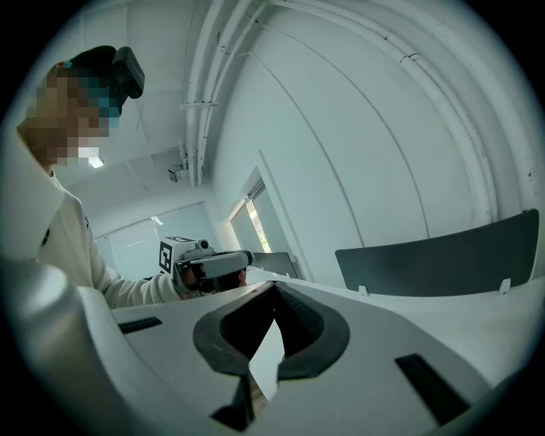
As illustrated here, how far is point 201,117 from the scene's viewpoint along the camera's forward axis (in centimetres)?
127.9

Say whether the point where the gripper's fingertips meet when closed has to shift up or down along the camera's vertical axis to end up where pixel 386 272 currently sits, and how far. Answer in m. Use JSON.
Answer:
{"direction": "down", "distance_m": 0.161}

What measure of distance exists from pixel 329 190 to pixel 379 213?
0.889ft

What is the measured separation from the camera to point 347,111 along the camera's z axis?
1.439 ft

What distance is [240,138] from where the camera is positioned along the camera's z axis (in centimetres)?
123.6

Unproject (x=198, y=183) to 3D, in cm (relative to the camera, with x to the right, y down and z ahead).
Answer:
(-171.9, -79.6, 267.0)

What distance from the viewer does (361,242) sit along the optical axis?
1.877 ft

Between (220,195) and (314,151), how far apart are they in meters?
2.18

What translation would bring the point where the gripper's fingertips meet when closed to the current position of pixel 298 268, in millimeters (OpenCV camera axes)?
(211, 362, 893)

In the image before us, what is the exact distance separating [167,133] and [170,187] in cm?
119.7

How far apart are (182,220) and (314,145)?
2873mm

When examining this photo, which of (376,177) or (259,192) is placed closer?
(376,177)

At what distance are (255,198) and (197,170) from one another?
1536 mm

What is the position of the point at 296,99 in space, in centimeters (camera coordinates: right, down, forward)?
(14.0, -71.6, 60.5)

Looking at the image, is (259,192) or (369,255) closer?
(369,255)

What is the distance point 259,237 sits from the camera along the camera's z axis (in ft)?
5.97

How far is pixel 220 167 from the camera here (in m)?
2.01

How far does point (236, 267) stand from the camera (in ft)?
0.63

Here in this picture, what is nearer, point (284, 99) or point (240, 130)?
point (284, 99)

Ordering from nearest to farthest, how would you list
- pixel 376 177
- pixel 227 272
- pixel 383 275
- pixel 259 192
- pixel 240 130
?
pixel 227 272 < pixel 383 275 < pixel 376 177 < pixel 240 130 < pixel 259 192

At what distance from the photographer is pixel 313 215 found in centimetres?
78.3

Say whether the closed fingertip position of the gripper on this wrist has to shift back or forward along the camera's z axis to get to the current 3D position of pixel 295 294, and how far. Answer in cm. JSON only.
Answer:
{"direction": "back", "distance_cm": 2.1}

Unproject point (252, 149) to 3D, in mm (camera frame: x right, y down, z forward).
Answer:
(-197, -645, 1115)

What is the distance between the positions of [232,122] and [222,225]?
6.865 feet

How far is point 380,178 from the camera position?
438mm

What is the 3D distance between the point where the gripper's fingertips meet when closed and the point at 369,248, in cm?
51.0

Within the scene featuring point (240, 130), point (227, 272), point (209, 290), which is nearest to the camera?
point (227, 272)
